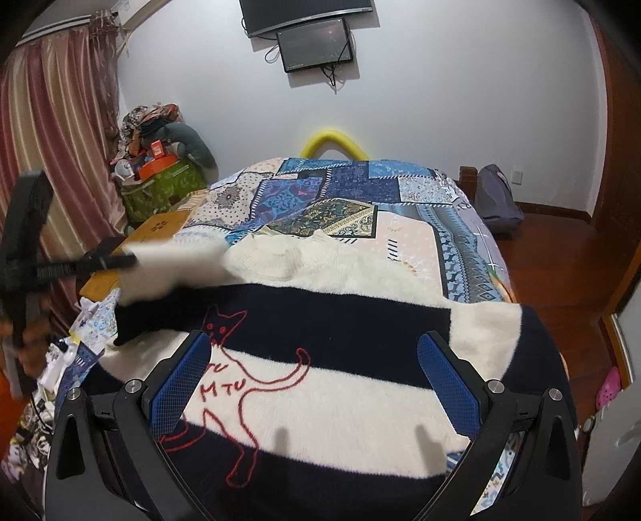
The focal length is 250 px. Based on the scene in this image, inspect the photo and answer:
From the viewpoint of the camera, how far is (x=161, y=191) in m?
1.34

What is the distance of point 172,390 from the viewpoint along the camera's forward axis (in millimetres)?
71

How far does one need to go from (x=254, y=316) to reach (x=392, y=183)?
51.4 centimetres

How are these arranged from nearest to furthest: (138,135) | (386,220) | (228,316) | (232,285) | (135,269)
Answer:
(135,269), (228,316), (232,285), (386,220), (138,135)

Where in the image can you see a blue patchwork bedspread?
(341, 192)

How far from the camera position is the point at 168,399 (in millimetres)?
67

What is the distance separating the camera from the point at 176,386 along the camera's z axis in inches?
2.94

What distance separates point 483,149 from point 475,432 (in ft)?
5.45

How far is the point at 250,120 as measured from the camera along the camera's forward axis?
4.544ft

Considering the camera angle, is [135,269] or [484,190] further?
[484,190]

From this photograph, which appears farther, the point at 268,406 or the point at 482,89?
the point at 482,89

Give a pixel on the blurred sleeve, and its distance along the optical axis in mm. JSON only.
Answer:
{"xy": [176, 269], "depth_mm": 259}

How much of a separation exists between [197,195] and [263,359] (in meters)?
1.09

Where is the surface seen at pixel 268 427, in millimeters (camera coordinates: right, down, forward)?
(-36, 128, 166)

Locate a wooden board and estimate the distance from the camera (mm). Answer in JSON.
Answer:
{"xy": [160, 229], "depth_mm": 815}

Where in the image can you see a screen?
(317,42)

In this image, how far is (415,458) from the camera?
140mm

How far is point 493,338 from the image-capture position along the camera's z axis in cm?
19.2

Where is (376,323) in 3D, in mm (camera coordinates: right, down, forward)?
(65, 59, 246)

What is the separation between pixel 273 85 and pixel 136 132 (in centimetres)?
107.2

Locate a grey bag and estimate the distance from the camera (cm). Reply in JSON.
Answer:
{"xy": [497, 196], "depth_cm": 104.6}

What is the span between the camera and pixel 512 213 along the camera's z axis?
3.219 ft
